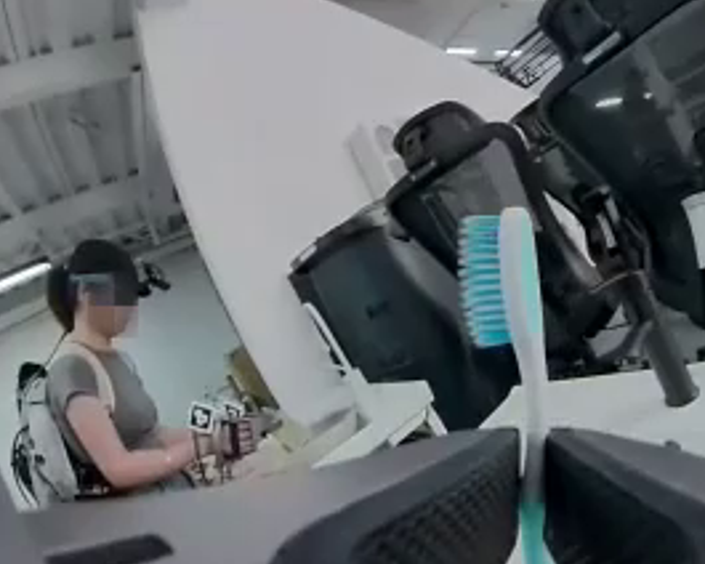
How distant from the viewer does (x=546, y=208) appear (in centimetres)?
93.9

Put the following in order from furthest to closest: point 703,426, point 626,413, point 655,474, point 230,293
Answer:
point 230,293, point 626,413, point 703,426, point 655,474

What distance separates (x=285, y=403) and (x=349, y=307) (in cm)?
45.8

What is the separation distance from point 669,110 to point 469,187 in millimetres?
569

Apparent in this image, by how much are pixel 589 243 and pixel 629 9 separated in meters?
1.20

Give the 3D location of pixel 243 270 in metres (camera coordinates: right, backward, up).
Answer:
(-0.442, -1.751, 0.045)

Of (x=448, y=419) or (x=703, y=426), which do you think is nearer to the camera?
(x=703, y=426)

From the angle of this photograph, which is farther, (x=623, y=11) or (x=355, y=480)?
(x=623, y=11)

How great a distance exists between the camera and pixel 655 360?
0.35m

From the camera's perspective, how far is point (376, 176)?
2.86 m

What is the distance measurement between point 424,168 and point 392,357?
2.347 feet

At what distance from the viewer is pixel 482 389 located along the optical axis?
1.35 meters

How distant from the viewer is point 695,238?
587 mm

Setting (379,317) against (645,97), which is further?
(379,317)

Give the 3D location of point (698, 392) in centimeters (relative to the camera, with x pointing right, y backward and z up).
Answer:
(36.8, -33.0, -14.0)

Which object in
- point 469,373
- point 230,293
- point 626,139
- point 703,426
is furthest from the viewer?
point 230,293

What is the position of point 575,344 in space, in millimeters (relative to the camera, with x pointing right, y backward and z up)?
(587, -976, -186)

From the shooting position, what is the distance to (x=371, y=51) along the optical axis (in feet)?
10.70

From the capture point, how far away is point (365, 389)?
121.5 centimetres

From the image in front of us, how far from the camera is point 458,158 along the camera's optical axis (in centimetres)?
99.6

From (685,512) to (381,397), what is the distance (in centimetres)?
114.1

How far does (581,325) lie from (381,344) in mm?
733

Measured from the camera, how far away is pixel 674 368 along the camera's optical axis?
1.119 feet
